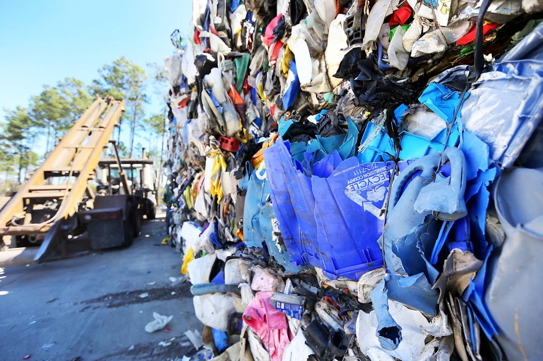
what depth is the red plastic scrap seen at (473, 33) at
Options: 193.1 cm | 414.1 cm | 90.0 cm | 42.0 cm
90.0 cm
In this image, is the red plastic scrap seen at (473, 33) narrower than 3 cm?
Options: Yes | No
No
what's the real distance the plastic jug handle seen at (456, 171) to the red plastic scrap seen at (473, 33)
Options: 45.9 cm | 28.6 cm
45.9 cm
